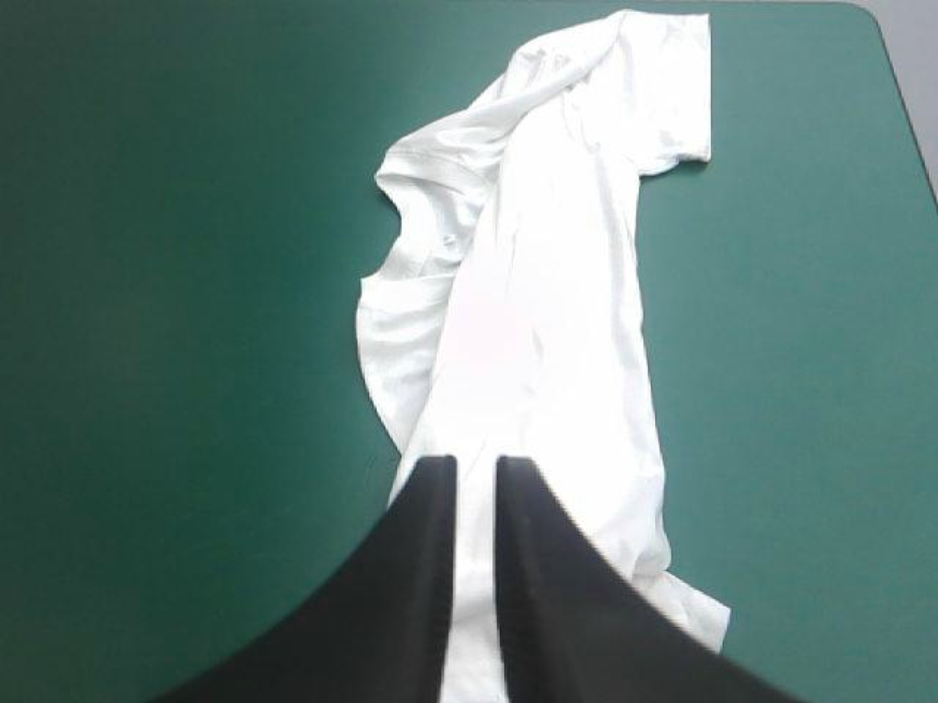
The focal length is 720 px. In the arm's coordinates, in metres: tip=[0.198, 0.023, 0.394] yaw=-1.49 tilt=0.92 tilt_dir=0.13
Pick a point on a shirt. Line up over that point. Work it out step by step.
Shirt: at (557, 293)
Where the gripper would land: (502, 686)
Offset right in the image ~ 0.042 m
Offset up in the image ~ 0.245 m
Image right, in the arm's axes = (cos(yaw), sin(yaw)) = (cos(-1.49), sin(-1.49)) = (0.081, -0.997)
Image up, in the arm's axes = (-sin(yaw), cos(yaw)) = (0.997, 0.081)
Move = offset right * image right + offset up * image up = 0.042 * (0.081, -0.997) + 0.245 * (0.997, 0.081) = (0.248, -0.022) m
Target = tip + move = (0.198, 0.023) + (0.248, -0.022) = (0.446, 0.001) m
Length of the move = sqrt(0.248**2 + (-0.022)**2) = 0.249 m
Already lined up (within 0.02 m)? 0.249 >= 0.02, so no
